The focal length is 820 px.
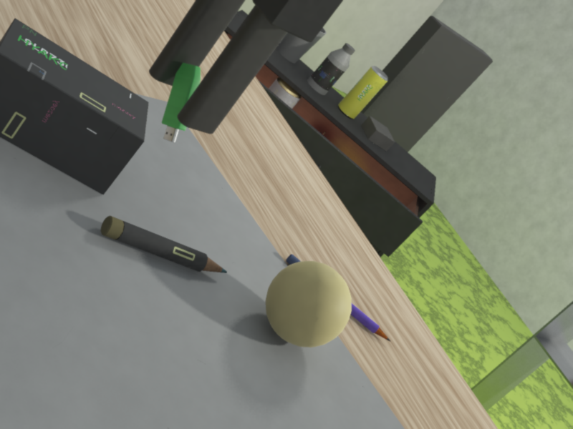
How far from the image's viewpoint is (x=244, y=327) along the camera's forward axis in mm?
684

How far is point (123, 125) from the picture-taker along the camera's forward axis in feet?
2.170

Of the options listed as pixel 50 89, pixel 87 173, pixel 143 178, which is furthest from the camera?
pixel 143 178

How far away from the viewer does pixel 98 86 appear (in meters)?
0.684

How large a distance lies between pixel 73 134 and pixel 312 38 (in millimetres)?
347

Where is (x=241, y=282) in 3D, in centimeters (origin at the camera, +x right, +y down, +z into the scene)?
(-4.0, 6.1, 73.7)

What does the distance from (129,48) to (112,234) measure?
395 mm

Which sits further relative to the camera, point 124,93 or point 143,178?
point 143,178

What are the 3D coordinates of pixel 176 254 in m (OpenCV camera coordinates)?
(-0.091, 0.033, 0.675)

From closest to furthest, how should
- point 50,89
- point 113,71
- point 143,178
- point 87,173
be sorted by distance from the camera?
point 50,89, point 87,173, point 143,178, point 113,71

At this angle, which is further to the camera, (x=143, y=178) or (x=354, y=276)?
(x=354, y=276)

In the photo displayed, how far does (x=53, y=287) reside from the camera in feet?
1.841

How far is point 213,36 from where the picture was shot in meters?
0.397

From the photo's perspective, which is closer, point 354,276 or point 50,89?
point 50,89

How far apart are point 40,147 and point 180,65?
11.82 inches

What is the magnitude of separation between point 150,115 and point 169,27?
11.51 inches

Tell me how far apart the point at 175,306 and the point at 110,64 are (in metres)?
0.367

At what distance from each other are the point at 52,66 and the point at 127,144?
0.086 m

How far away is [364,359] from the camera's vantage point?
78.5 cm

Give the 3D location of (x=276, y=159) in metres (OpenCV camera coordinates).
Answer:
(-0.012, -0.069, 1.021)

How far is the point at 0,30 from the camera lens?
789mm

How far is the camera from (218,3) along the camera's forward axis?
1.261 feet

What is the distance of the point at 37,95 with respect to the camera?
636 mm
